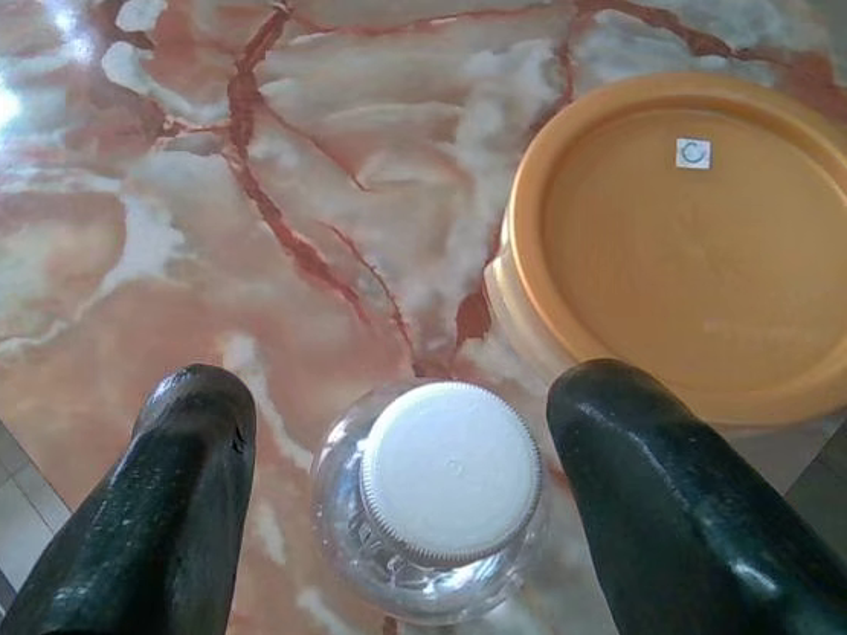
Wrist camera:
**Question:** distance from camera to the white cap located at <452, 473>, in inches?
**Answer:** 4 inches

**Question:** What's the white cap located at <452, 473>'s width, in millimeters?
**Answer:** 28 millimeters

